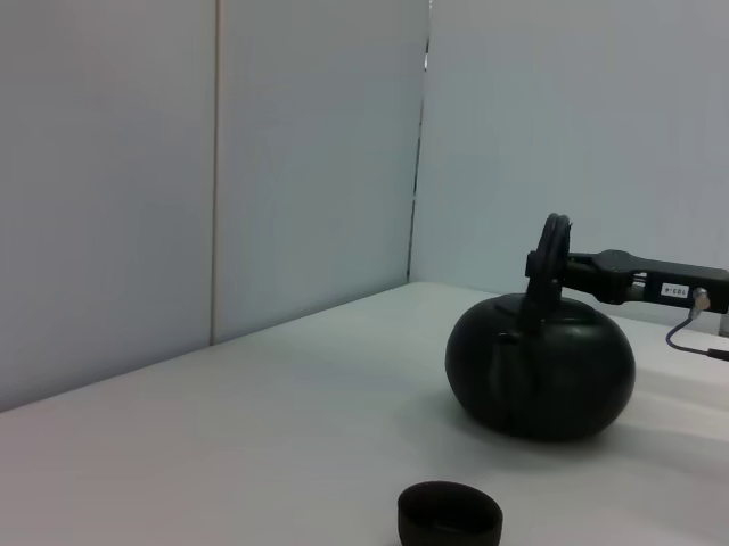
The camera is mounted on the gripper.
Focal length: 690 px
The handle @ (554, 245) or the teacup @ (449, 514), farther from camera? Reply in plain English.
The handle is more distant.

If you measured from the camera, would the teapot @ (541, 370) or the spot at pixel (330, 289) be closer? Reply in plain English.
That would be the teapot @ (541, 370).

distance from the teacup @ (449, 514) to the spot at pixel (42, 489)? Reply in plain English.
It's about 0.226 metres.

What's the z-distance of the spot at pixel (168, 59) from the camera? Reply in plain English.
Its depth is about 0.562 metres.

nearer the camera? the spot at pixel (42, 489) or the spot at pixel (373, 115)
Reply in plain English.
The closer one is the spot at pixel (42, 489).

